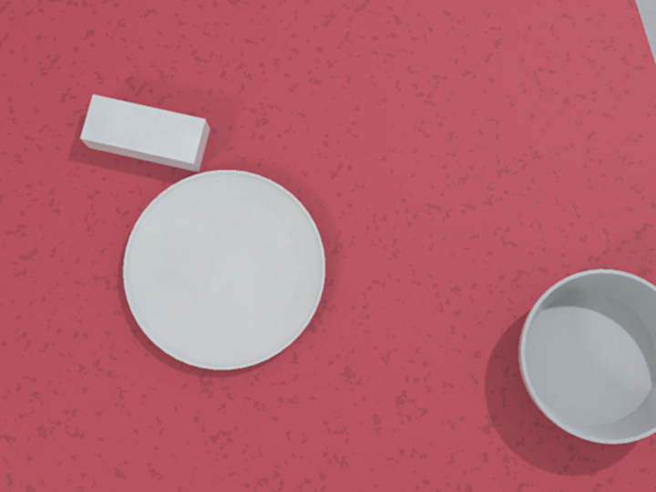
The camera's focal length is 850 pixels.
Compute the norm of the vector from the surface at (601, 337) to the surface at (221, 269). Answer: 31 centimeters
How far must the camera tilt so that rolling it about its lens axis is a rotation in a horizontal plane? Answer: 10°
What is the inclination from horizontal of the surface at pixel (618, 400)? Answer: 0°
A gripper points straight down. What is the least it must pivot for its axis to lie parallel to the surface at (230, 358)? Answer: 67°
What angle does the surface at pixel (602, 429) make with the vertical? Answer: 17°
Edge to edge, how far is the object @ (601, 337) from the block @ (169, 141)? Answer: 29 centimeters
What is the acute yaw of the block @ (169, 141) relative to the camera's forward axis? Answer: 77°
